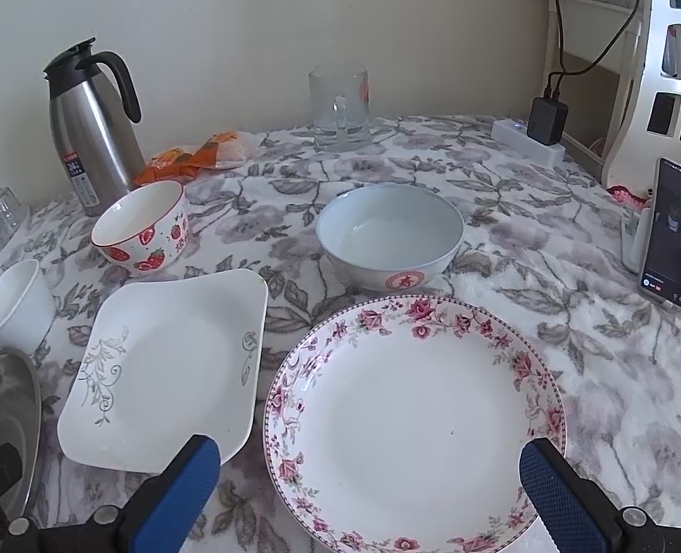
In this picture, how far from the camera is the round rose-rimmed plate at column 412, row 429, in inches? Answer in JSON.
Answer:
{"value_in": 8.2}
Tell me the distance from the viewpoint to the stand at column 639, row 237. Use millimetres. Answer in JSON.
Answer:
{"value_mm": 274}
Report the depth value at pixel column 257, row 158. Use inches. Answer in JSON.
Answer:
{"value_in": 20.0}
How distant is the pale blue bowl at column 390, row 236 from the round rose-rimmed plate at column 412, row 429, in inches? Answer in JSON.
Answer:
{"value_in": 6.6}
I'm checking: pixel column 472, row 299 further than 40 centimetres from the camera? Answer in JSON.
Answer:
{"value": false}
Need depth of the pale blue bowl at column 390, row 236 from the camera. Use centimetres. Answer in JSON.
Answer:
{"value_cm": 31.3}
